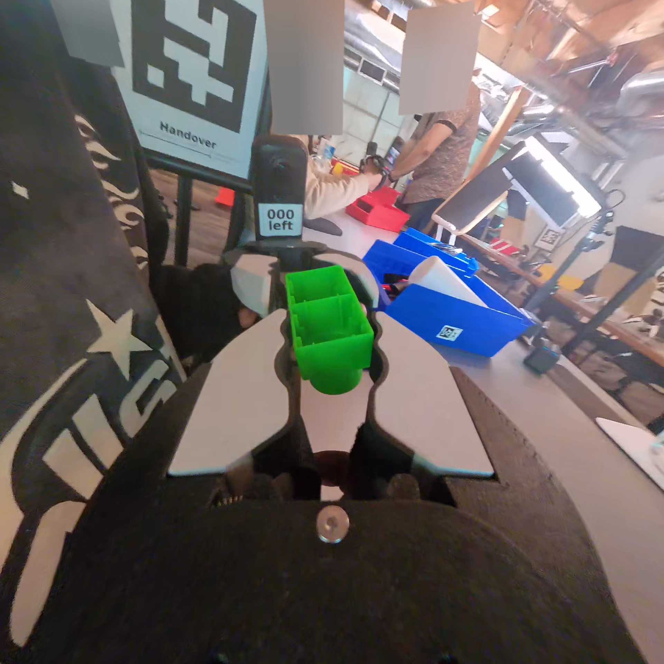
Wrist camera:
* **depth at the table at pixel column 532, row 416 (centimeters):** 45
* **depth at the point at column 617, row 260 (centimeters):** 172
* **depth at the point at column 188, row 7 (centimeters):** 38
